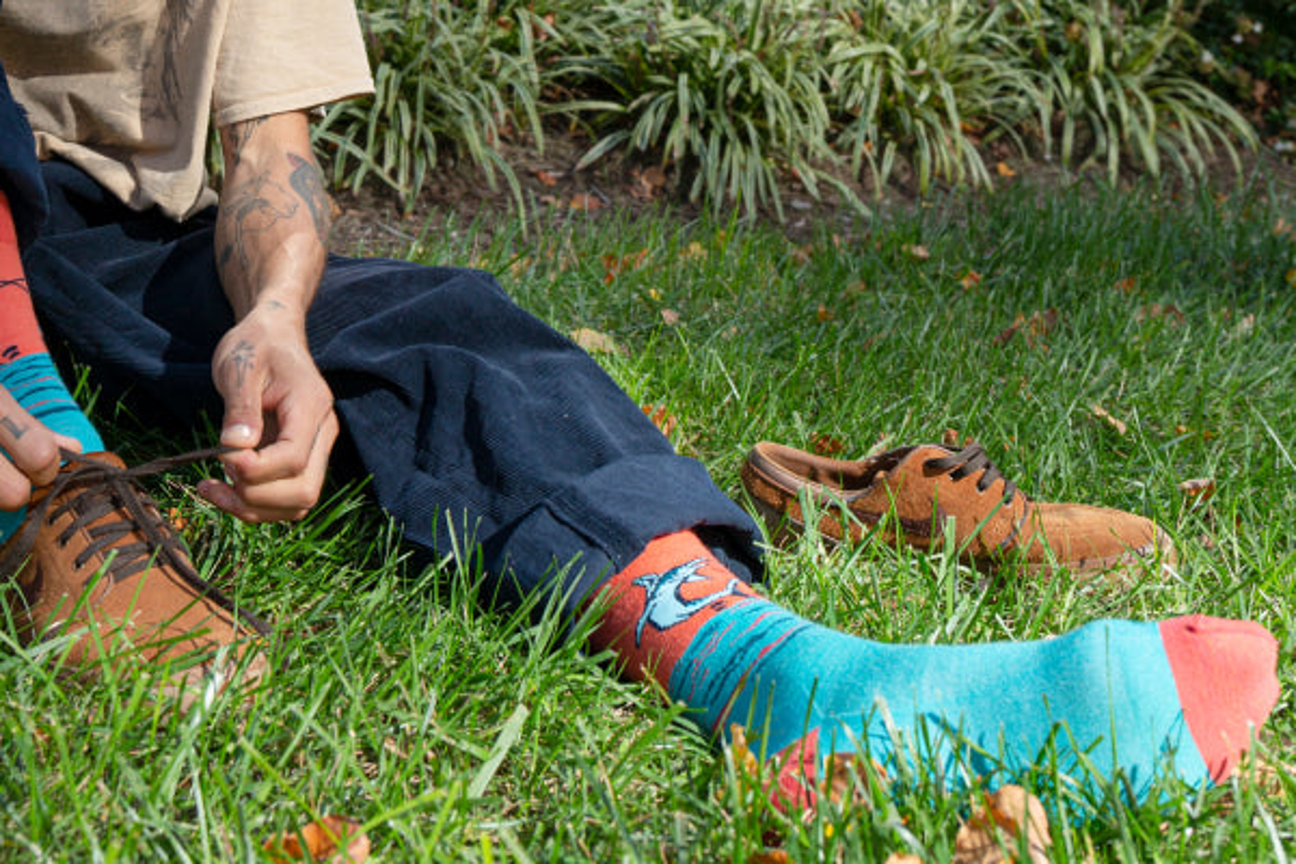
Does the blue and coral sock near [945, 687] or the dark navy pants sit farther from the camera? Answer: The dark navy pants
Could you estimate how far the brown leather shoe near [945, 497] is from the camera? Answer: Approx. 1.118 meters
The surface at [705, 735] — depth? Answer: Approx. 0.921 meters
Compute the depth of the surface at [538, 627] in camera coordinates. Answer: Approx. 0.933 meters
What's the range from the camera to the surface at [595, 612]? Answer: Approx. 0.944 meters
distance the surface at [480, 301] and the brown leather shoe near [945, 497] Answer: Approx. 0.333 meters
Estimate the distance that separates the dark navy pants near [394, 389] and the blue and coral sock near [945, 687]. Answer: Approx. 0.377 meters
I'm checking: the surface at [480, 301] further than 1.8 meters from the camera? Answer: No
